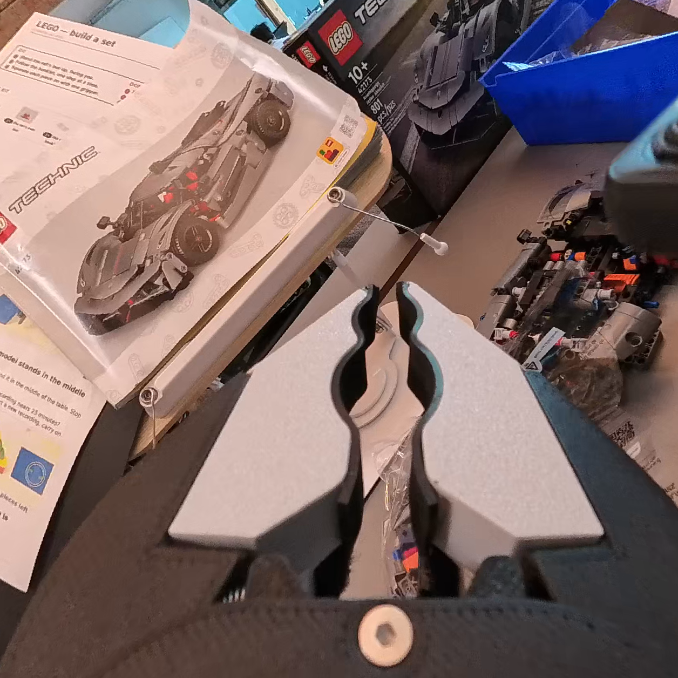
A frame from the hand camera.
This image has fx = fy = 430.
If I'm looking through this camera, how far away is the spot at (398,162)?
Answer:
Depth: 52.7 centimeters.
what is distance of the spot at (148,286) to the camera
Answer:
About 32.3 centimeters from the camera.
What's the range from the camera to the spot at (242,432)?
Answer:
Looks like 8.3 centimeters.
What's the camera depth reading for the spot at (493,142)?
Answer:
The spot at (493,142) sits about 58.4 centimeters away.
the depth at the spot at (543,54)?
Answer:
The depth is 49.9 centimeters.
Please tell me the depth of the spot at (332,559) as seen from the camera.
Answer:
Roughly 32.5 centimeters from the viewpoint.
